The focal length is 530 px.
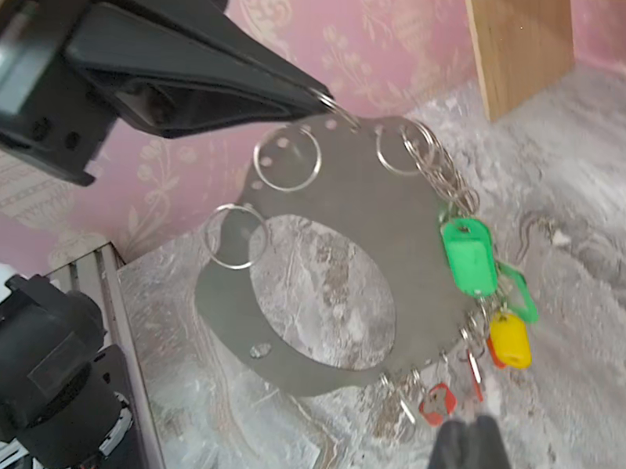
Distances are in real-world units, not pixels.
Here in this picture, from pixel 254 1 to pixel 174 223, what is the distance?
0.32 metres

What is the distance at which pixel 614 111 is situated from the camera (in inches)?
24.90

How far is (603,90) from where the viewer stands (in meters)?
0.68

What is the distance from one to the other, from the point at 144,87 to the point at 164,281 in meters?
0.51

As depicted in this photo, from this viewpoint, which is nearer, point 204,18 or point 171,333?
point 204,18

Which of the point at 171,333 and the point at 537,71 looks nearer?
the point at 171,333

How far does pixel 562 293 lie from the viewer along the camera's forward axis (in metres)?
0.46

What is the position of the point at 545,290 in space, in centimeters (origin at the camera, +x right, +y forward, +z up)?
(21.7, 47.0, -5.2)

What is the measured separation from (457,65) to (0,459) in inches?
29.87

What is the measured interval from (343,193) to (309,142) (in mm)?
23

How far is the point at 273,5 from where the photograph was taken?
0.76 meters

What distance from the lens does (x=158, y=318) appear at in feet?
2.15

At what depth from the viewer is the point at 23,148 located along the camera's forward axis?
0.20 meters

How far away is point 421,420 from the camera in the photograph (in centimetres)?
43.3

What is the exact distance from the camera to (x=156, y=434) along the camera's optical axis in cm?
53.6

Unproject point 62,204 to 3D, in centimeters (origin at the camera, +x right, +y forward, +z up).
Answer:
(-29.7, 78.1, 4.4)

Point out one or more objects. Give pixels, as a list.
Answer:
- keyring [352,192]

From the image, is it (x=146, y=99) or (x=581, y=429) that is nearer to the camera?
(x=146, y=99)
